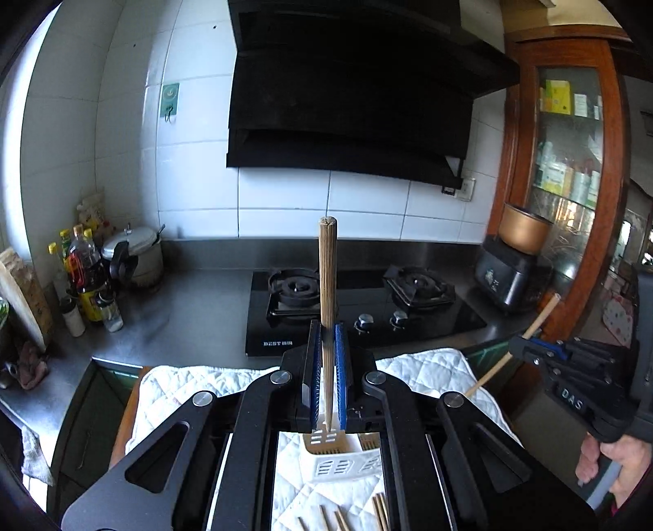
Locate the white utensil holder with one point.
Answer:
(326, 454)

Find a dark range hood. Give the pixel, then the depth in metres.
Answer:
[350, 94], 0.665 metres

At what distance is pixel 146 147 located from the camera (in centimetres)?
66.6

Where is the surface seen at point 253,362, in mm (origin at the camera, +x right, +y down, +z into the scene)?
(-173, 223, 526)

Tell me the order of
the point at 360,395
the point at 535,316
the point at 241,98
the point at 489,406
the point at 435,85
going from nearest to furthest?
the point at 360,395 → the point at 489,406 → the point at 241,98 → the point at 435,85 → the point at 535,316

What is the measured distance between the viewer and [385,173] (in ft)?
2.741

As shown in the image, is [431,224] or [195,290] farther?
[431,224]

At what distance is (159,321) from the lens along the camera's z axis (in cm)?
58.3

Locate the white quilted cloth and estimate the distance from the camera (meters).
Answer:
(412, 367), 0.516 meters

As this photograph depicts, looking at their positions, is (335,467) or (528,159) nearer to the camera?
(335,467)

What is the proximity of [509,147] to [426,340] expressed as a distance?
3.323 feet

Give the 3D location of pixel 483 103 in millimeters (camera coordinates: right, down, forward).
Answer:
(708, -738, 824)

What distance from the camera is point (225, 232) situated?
88.2 cm

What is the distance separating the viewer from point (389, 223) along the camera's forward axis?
39.45 inches

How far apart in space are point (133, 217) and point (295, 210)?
66.6cm

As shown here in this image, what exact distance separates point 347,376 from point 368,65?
34.54 inches

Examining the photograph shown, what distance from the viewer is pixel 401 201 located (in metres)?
0.968

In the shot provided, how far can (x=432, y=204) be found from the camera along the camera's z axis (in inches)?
39.33

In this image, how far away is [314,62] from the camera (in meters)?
0.593

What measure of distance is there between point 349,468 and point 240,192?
853 millimetres
